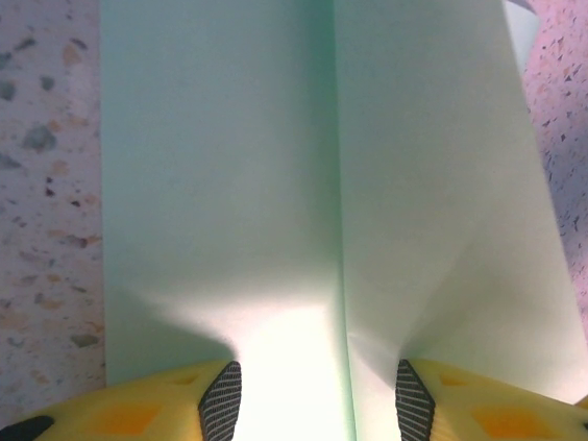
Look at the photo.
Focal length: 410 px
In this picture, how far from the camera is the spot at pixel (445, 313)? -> 106 mm
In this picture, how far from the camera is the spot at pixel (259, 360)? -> 95 mm
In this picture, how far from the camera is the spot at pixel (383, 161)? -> 87 mm
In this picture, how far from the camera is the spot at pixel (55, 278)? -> 64 mm
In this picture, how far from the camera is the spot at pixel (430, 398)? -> 70 mm
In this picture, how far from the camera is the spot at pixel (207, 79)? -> 64 mm
